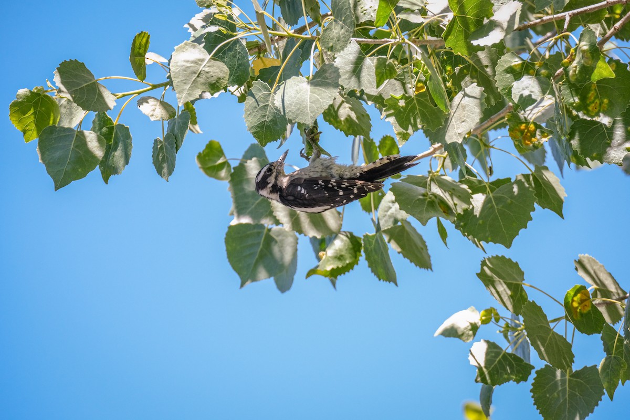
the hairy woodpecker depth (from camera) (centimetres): 77.6
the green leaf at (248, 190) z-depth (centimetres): 80.2
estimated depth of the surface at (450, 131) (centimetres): 68.2
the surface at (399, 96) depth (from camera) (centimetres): 70.0
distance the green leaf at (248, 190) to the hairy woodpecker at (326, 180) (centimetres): 7.8
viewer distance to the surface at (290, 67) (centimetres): 69.3
